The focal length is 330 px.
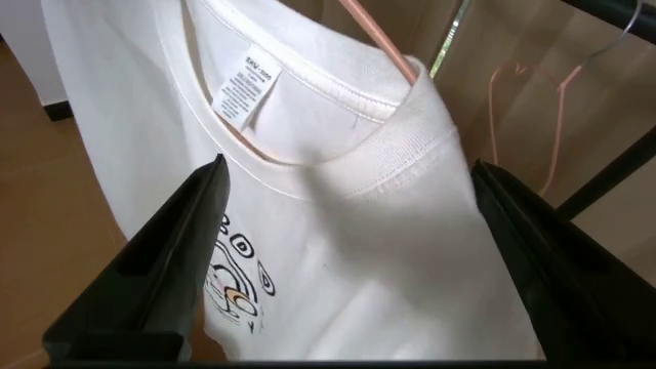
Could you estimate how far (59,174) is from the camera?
4.612 ft

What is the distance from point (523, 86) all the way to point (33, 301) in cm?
153.6

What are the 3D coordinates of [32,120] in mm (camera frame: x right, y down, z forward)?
(-1418, -317, 1563)

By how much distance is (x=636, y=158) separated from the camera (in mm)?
296

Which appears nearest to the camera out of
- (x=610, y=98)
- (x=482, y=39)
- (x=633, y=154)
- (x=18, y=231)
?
(x=633, y=154)

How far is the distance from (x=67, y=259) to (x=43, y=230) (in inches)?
6.53

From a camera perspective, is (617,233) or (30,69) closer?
(617,233)

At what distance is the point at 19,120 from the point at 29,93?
18.9 cm

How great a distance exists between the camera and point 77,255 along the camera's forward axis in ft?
4.002

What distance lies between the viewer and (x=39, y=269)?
3.795ft

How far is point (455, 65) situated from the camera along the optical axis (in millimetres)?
700

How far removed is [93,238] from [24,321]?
329 millimetres

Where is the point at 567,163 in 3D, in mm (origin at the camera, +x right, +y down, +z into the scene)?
(440, -42, 606)

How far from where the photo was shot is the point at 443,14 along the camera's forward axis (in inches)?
26.55

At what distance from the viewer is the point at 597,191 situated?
0.333 meters

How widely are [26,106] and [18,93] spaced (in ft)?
0.291

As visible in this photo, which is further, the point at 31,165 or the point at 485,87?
the point at 31,165

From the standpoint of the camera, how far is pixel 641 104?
0.484 meters

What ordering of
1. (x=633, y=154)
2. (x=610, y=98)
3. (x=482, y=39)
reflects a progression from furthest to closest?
(x=482, y=39)
(x=610, y=98)
(x=633, y=154)

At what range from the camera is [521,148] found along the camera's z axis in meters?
0.661

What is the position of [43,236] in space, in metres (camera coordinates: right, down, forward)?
(-1.070, 0.187, 1.228)

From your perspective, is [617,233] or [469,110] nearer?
[617,233]

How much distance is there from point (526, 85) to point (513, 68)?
0.043m
